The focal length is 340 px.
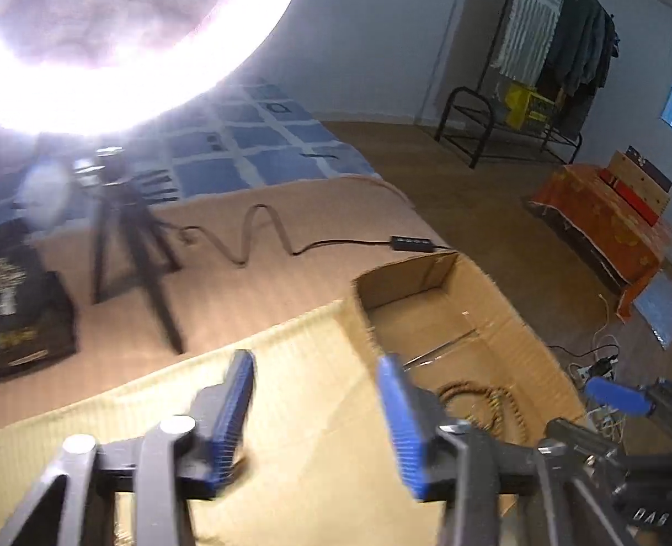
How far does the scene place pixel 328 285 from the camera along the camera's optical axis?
40.8 cm

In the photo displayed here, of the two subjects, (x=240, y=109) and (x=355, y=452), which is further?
(x=240, y=109)

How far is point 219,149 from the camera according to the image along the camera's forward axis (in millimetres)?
632

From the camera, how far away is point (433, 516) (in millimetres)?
236

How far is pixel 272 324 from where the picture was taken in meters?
0.353

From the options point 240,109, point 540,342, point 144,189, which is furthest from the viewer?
point 240,109

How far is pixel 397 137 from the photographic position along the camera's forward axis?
173.3cm

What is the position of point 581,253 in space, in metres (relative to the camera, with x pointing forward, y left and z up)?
(1.316, -1.176, 0.092)

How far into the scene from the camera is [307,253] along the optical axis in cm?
44.3

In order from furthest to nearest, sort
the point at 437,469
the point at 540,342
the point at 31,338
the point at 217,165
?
the point at 217,165
the point at 540,342
the point at 31,338
the point at 437,469

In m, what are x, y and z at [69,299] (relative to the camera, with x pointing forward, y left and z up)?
(0.283, 0.286, -0.029)

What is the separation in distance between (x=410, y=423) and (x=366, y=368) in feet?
0.856

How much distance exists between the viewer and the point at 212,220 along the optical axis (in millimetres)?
451

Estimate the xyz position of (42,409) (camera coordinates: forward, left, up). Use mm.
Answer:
(213, 276, -131)

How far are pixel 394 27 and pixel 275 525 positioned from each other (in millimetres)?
1964

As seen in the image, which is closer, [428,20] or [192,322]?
[192,322]

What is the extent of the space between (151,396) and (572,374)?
3.358 feet

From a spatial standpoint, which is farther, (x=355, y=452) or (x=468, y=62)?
(x=468, y=62)

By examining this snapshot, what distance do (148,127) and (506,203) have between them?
58.51 inches

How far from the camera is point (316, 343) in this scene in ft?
1.129

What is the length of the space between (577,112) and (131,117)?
2592 mm

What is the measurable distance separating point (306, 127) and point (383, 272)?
0.583 meters

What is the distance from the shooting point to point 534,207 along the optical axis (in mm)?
1490
